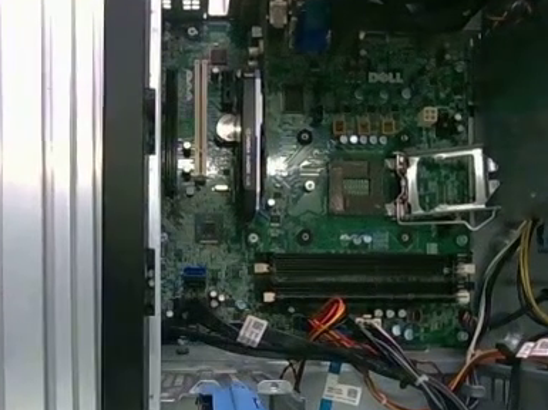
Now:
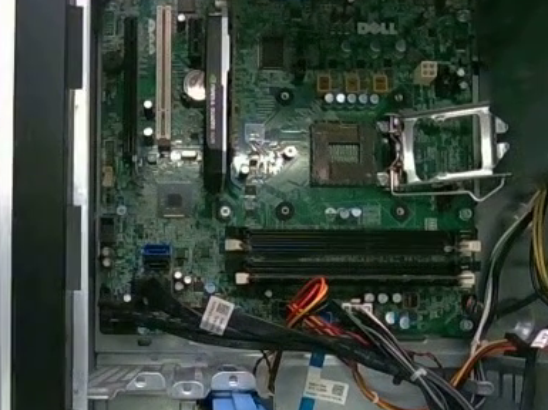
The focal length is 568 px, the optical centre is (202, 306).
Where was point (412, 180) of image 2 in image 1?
[415, 211]
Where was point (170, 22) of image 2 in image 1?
[206, 73]
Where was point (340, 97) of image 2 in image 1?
[353, 138]
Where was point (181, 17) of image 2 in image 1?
[215, 69]
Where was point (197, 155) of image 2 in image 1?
[228, 189]
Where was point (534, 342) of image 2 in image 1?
[519, 353]
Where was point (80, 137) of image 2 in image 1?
[153, 193]
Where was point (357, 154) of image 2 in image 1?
[368, 188]
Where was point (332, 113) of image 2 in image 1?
[346, 152]
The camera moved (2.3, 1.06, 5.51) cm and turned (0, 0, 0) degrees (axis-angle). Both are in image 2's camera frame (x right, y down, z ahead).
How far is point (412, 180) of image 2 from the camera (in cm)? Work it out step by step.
Match in image 1: (415, 211)
Lens distortion: small
With the camera's turn undone = (415, 211) rotated by (0, 0, 0) degrees = (415, 211)
Parallax in y = 211 - 180 = 31 px
Pixels from centre = 211 - 306 = -95 px
Depth = (focal length * move down - pixels from centre * move ahead) / parallax = (568 * 1.06 - (-95) * 5.51) / 31 = (602.08 - (-523.45)) / 31 = 1125.53 / 31 = 36.3 cm
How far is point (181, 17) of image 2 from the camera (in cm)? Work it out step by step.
Match in image 1: (215, 69)
Lens distortion: small
With the camera's turn undone = (215, 69) rotated by (0, 0, 0) degrees = (215, 69)
Parallax in y = 69 - 17 = 52 px
Pixels from centre = 69 - 306 = -237 px
Depth = (focal length * move down - pixels from centre * move ahead) / parallax = (568 * 1.06 - (-237) * 5.51) / 52 = (602.08 - (-1305.87)) / 52 = 1907.95 / 52 = 36.7 cm
